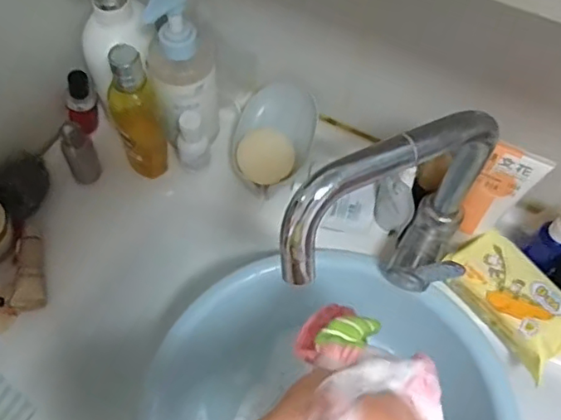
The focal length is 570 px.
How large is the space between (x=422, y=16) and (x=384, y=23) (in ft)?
0.118

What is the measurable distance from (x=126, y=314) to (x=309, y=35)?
34.6 centimetres

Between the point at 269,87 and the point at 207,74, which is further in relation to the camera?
the point at 269,87

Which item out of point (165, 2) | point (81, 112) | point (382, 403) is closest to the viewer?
point (382, 403)

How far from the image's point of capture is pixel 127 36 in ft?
1.773

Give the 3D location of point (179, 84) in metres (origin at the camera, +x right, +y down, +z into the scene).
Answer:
(-0.096, -0.120, 0.535)

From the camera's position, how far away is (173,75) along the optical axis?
0.529 meters

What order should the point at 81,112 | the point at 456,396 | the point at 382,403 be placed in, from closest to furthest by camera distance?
1. the point at 382,403
2. the point at 456,396
3. the point at 81,112

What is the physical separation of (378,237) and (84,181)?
31.2cm

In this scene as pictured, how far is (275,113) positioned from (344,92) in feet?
0.248

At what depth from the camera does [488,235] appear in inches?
21.53

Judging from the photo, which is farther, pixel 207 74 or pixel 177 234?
pixel 177 234

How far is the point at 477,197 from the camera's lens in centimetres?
50.3

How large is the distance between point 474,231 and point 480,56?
174 mm

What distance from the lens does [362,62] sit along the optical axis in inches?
23.43

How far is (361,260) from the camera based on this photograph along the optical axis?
1.941ft

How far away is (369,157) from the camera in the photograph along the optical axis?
366 millimetres

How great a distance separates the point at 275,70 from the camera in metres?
0.597

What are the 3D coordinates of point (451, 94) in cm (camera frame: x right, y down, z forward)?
(17.2, -11.6, 59.4)

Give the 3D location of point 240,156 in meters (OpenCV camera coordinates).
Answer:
(-0.042, -0.056, 0.585)

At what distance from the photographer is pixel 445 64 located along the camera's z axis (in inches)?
22.97

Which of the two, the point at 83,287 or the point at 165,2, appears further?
the point at 83,287

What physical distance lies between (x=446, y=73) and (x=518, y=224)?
165 mm
